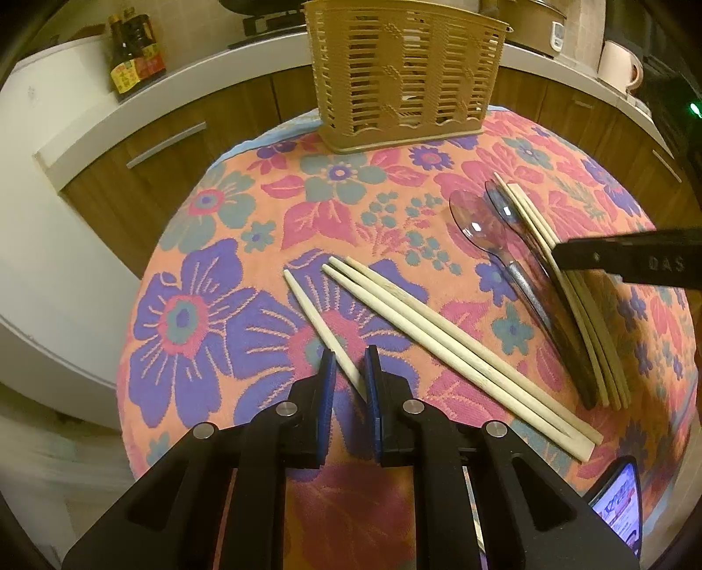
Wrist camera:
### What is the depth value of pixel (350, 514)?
9.2 centimeters

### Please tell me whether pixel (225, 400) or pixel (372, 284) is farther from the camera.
Pixel (372, 284)

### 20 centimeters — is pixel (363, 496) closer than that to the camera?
Yes

